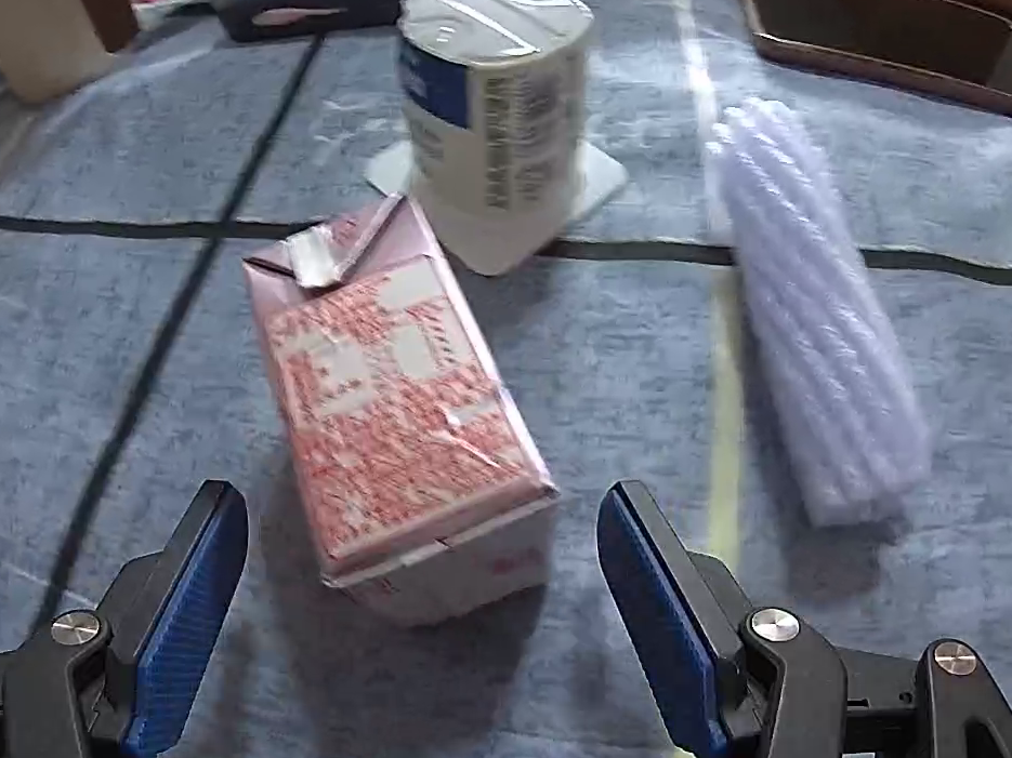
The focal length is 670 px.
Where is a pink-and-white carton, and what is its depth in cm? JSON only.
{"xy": [429, 497], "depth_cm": 9.4}
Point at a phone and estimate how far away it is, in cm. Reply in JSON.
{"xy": [850, 24], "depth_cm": 21.5}
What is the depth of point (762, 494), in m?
0.131
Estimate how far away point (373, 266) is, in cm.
12.0
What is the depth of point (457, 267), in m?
0.184
